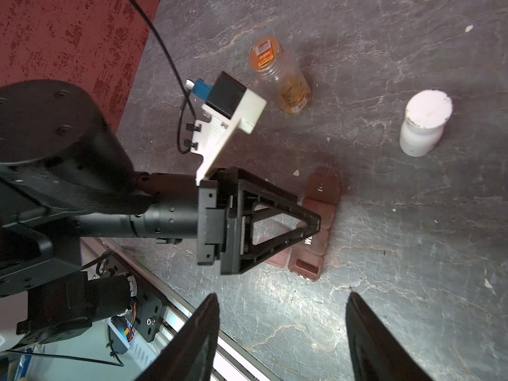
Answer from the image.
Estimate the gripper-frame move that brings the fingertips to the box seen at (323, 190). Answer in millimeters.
right 54; down 31; forward 161
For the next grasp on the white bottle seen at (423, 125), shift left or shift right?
right
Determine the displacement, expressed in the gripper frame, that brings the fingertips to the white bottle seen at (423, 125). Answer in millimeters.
right 119; up 50; forward 112
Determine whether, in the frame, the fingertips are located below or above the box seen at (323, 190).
Below
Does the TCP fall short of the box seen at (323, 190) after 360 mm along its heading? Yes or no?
No
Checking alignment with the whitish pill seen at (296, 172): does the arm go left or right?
right
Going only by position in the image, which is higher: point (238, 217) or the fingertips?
Point (238, 217)
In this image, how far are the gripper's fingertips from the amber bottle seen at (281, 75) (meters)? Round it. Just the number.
0.22
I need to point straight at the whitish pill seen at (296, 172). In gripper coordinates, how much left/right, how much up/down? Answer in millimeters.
right 27; down 32
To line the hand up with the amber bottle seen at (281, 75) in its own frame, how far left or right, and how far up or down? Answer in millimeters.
right 6; up 82
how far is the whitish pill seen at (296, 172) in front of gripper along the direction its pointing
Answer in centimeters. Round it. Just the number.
21
